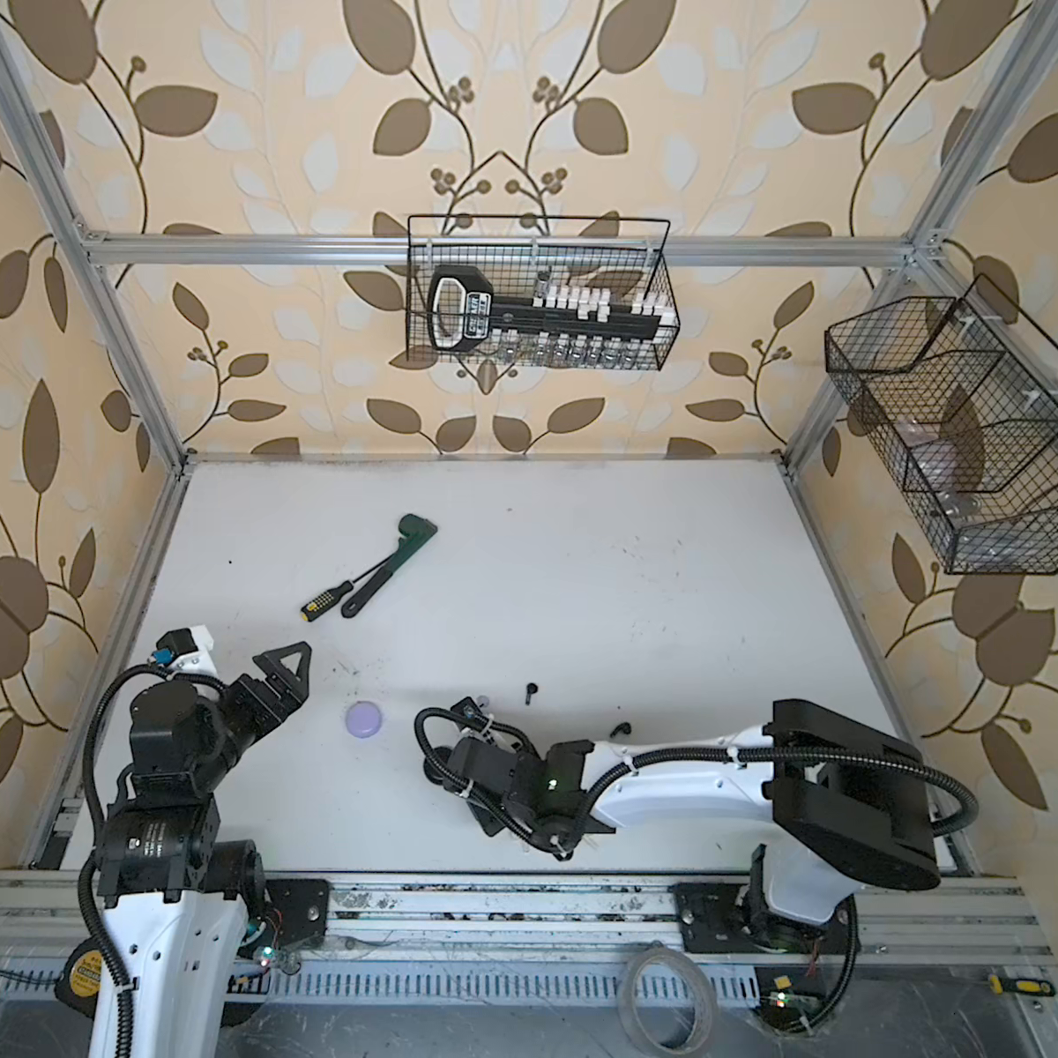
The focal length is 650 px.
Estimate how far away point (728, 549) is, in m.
1.091
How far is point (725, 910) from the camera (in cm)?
75.5
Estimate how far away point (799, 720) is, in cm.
47.6
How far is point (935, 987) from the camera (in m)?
0.706
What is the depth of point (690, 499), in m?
1.194
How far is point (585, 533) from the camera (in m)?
1.114
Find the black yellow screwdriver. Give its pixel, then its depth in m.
(326, 599), 1.008 m
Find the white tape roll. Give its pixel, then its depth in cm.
(628, 978), 67.8 cm
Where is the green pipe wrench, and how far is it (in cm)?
(417, 532), 109.7 cm
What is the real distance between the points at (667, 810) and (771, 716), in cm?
11.7
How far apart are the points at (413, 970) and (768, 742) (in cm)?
49.5
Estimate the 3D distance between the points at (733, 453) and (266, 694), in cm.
99.0
